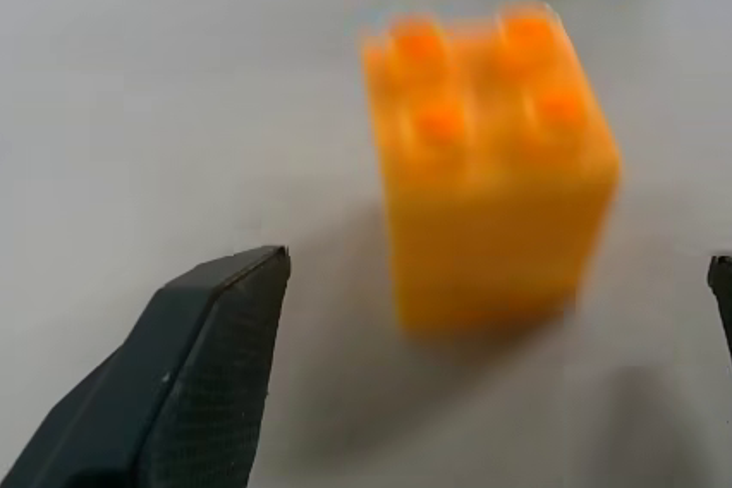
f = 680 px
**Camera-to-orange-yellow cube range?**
9.0 centimetres.

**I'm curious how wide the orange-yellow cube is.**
3.2 centimetres.

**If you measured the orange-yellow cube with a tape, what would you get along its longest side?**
4.8 centimetres.

